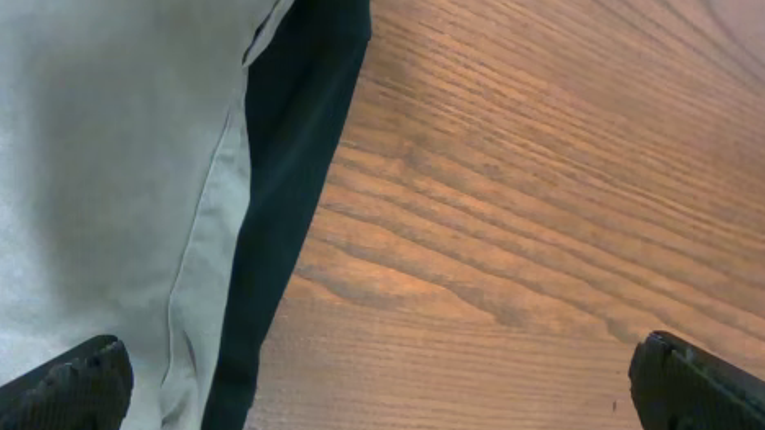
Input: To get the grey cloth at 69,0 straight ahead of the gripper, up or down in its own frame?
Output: up
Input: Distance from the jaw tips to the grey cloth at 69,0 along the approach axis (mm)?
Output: 114 mm
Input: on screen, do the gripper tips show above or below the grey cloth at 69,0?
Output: below
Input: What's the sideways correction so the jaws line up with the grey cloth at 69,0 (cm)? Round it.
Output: 11 cm left
